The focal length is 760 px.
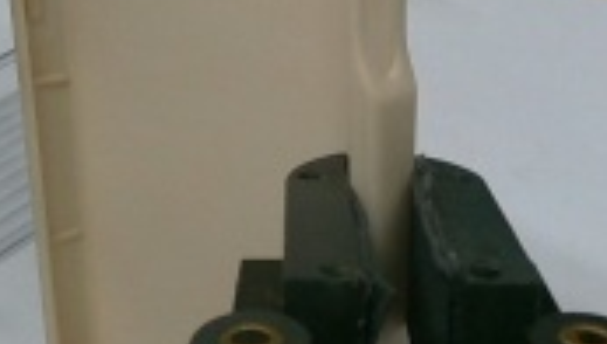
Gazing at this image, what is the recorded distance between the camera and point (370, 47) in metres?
0.084

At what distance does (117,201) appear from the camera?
136 mm

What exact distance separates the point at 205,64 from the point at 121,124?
2.3 cm

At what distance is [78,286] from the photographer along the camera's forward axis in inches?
5.81

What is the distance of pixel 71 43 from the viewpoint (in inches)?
5.04

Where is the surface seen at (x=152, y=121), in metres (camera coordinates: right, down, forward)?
(-0.025, -0.008, 0.125)

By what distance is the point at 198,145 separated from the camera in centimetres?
12.2

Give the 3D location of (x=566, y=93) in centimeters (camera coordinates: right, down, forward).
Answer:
(11.3, -3.4, 32.5)

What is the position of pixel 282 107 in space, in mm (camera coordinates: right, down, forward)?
(-3, -9, 110)

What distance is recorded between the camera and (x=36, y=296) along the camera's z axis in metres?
0.265

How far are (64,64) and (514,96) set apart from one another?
0.237 metres

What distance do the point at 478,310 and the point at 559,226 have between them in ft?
0.680

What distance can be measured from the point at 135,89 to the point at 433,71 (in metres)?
0.239

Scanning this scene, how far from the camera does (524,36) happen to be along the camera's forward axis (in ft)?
1.184

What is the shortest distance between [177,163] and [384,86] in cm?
5.1

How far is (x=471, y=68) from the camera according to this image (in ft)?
1.131

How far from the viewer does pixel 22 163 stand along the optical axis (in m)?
0.321
